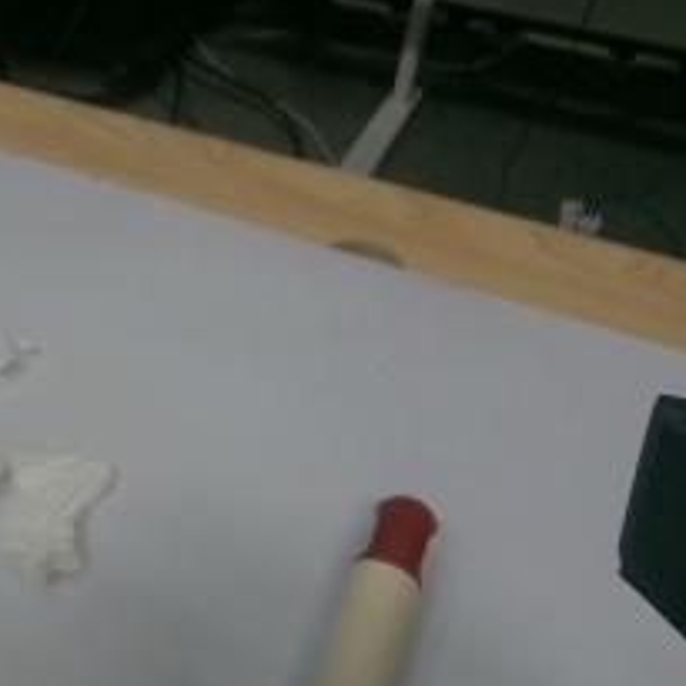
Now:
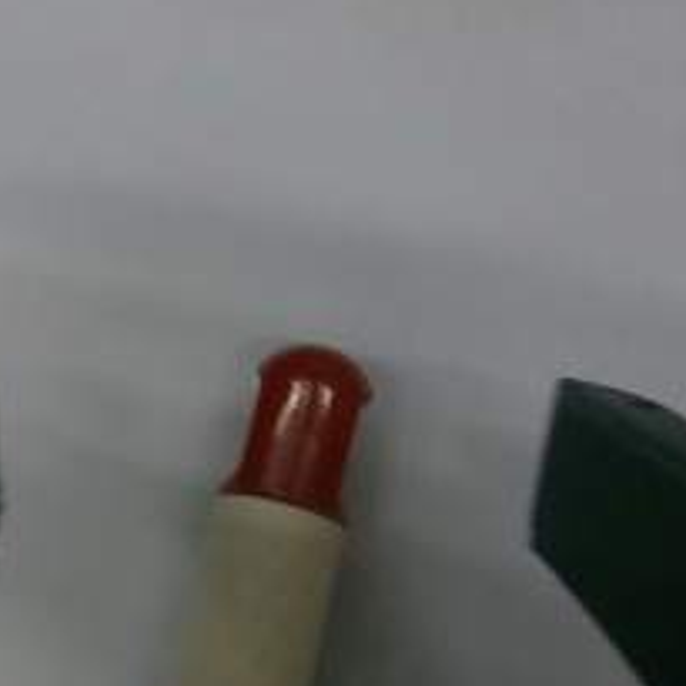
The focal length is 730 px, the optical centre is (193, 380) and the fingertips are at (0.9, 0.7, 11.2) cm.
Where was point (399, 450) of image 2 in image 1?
[447, 574]
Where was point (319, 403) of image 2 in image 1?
[411, 524]
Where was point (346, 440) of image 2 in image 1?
[422, 549]
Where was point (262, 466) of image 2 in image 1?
[381, 547]
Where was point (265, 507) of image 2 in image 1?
[382, 565]
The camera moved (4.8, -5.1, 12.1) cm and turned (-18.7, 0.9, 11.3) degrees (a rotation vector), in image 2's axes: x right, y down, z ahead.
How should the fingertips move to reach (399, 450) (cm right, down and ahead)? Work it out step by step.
In image 1: (447, 574)
Lens distortion: small
Without the rotation = (447, 574) rotated by (18.7, -0.9, -11.3) degrees = (438, 282)
Parallax in y = 282 - 450 = -168 px
Pixels from centre = 282 - 380 = -98 px
Depth = (focal length · move down - pixels from centre · move ahead) / parallax = (730 · (-5.1) - (-98) · 12.1) / (-168) = (-3723 - (-1185.8)) / (-168) = -2537.2 / (-168) = 15.1 cm
Right of the camera = (x - centre x) · depth / focal length = (399 - 193) · 15.1 / 730 = 4.3 cm
Down from the camera = (y - centre y) · depth / focal length = (450 - 380) · 15.1 / 730 = 1.4 cm
Offset = (right, down, depth) - fingertips = (4.3, 1.4, 15.1) - (0.9, 0.7, 11.2) = (3.4, 0.7, 3.9) cm
Between the fingers? no
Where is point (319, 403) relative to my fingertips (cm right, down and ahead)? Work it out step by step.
In image 1: (411, 524)
Lens distortion: small
Without the rotation = (411, 524) rotated by (18.7, -0.9, -11.3) degrees = (399, 241)
Parallax in y = 241 - 403 = -162 px
Pixels from centre = 241 - 380 = -139 px
Depth = (focal length · move down - pixels from centre · move ahead) / parallax = (730 · (-5.1) - (-139) · 12.1) / (-162) = (-3723 - (-1681.9)) / (-162) = -2041.1 / (-162) = 12.6 cm
Right of the camera = (x - centre x) · depth / focal length = (319 - 193) · 12.6 / 730 = 2.2 cm
Down from the camera = (y - centre y) · depth / focal length = (403 - 380) · 12.6 / 730 = 0.4 cm
Offset = (right, down, depth) - fingertips = (2.2, 0.4, 12.6) - (0.9, 0.7, 11.2) = (1.3, -0.3, 1.4) cm
Between the fingers? maybe
